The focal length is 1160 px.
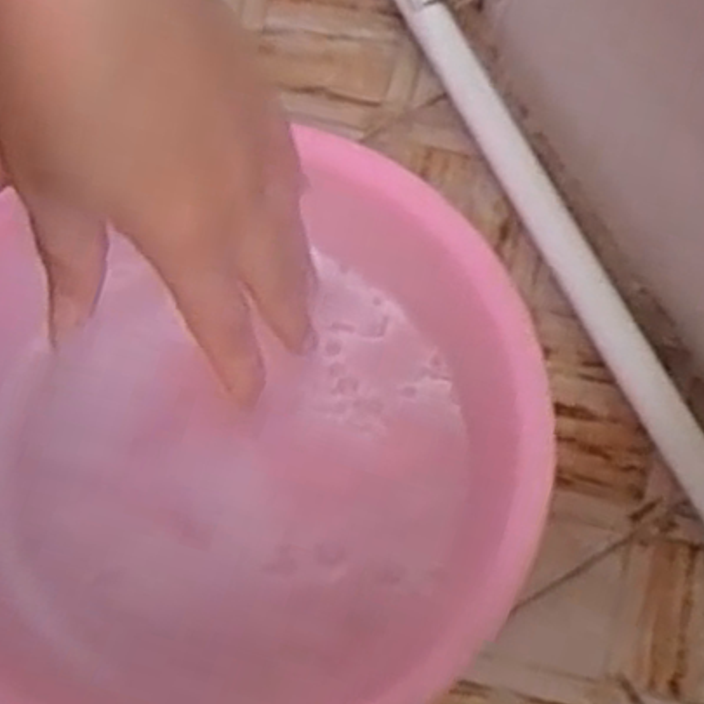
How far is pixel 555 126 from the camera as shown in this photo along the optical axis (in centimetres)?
72.0

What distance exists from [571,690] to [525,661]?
30 mm

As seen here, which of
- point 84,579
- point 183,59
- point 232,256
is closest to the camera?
point 183,59

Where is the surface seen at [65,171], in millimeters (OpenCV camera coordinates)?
(-74, -47, 305)

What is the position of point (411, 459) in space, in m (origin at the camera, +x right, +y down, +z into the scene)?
(0.034, 0.062, 0.666)

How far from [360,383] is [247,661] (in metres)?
0.170

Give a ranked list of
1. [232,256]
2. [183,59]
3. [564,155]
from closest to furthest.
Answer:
1. [183,59]
2. [232,256]
3. [564,155]

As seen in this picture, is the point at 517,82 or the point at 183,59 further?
the point at 517,82

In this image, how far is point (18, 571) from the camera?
0.631 m

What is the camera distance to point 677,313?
27.35 inches

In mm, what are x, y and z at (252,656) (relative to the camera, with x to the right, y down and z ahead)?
(-53, 163, 620)

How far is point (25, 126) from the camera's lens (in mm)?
297

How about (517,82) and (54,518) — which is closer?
(54,518)

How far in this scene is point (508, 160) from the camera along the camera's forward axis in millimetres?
692

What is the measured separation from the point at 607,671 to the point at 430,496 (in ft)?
0.469

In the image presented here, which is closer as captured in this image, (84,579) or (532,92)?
(84,579)

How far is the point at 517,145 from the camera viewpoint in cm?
69.3

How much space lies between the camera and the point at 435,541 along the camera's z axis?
649 mm

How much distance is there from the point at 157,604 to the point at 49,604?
0.186 ft

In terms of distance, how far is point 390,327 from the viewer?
69.0cm

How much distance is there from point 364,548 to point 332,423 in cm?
7.5

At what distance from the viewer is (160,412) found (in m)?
0.680

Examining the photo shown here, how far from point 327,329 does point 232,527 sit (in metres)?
0.128
